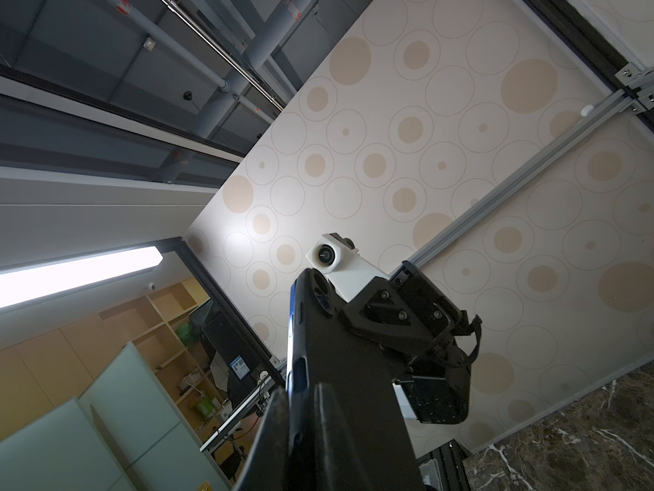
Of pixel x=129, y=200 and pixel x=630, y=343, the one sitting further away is pixel x=129, y=200.
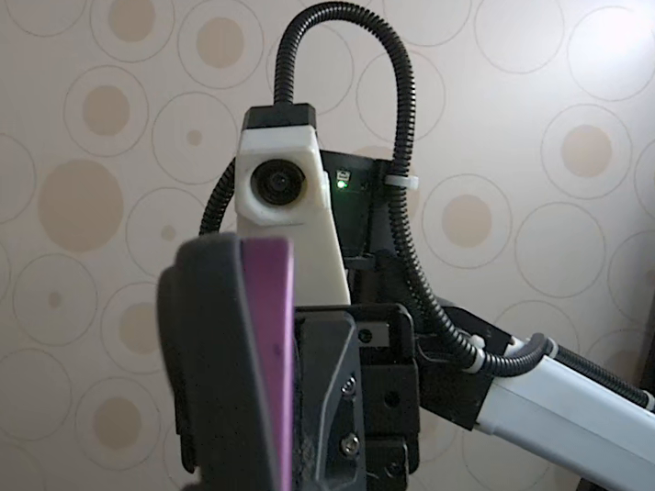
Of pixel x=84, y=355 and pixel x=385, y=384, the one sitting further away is pixel x=84, y=355.
